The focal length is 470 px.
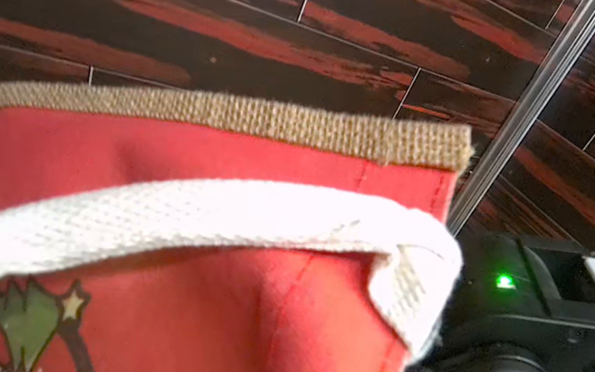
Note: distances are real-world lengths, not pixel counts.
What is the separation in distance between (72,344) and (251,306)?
0.155 feet

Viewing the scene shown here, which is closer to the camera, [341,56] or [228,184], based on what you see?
[228,184]

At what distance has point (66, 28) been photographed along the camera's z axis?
510mm

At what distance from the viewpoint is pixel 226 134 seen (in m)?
0.10

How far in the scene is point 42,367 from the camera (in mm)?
103

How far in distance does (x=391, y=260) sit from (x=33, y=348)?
86 millimetres

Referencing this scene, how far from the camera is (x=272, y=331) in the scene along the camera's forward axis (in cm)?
8.0

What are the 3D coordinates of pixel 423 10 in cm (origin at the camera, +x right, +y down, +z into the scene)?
(17.2, -21.9, 69.6)

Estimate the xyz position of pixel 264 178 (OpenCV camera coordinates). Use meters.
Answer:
(-0.007, -0.001, 0.101)

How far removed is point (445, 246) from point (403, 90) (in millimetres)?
695

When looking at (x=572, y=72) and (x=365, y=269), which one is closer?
(x=365, y=269)

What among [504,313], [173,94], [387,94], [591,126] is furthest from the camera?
[591,126]

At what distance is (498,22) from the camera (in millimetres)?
767

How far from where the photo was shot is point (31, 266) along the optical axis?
93mm

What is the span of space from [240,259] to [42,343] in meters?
0.06

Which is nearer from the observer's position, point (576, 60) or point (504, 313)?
point (504, 313)

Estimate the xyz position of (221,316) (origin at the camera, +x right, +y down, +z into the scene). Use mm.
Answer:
(-15, 24, 89)

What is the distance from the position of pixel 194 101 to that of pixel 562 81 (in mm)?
902

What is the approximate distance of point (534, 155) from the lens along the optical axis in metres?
0.88

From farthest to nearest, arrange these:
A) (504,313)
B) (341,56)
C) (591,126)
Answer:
(591,126) > (341,56) > (504,313)

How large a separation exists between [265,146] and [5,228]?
55 mm

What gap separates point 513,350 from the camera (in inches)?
6.20

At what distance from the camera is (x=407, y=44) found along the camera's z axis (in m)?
0.71
